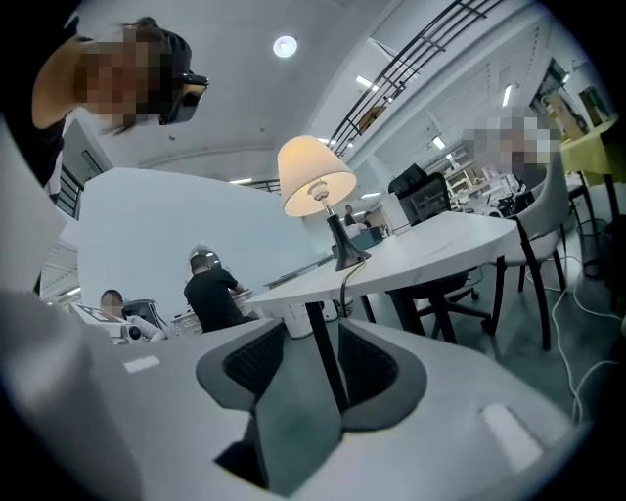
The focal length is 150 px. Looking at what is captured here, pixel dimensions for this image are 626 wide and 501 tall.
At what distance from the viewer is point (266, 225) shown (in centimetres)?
243.2

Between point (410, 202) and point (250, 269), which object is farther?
point (250, 269)

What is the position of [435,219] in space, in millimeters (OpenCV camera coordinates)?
(452, -100, 438)

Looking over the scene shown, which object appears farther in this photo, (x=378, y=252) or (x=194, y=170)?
(x=194, y=170)

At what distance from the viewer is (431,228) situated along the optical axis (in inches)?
11.60

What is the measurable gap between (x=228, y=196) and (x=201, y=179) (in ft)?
1.839

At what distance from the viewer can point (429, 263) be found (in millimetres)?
107

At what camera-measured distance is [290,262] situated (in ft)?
8.085

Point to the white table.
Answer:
(445, 243)

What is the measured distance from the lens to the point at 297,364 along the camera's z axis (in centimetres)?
115.1

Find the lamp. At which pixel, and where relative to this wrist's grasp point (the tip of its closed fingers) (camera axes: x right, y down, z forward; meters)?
(326,204), offset (0.048, -0.167, 0.273)

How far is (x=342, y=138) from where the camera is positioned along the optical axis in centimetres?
353.3

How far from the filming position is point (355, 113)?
286.8cm

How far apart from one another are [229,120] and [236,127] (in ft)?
1.107

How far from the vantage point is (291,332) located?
1.676m

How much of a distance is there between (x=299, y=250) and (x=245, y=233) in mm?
975

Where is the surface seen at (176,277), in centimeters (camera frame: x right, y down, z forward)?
(-172.8, 38.8, 151.6)

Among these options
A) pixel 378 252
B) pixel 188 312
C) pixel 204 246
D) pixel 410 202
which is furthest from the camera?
pixel 204 246

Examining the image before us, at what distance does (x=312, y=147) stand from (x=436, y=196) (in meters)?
1.009

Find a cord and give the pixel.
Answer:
[342,296]
